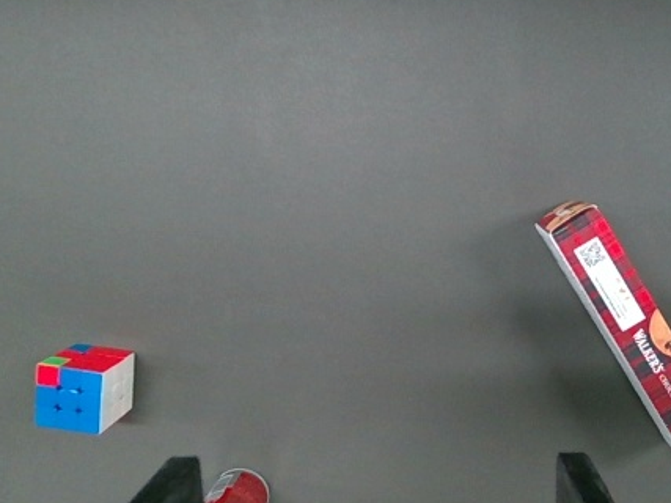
Question: To move the puzzle cube at pixel (x=85, y=382) to the centre of the picture, should it be slid left or right?
Answer: right

Question: Scanning sideways across the image, starting from which edge, left or right, would the puzzle cube at pixel (x=85, y=382) turn up later?
Answer: right

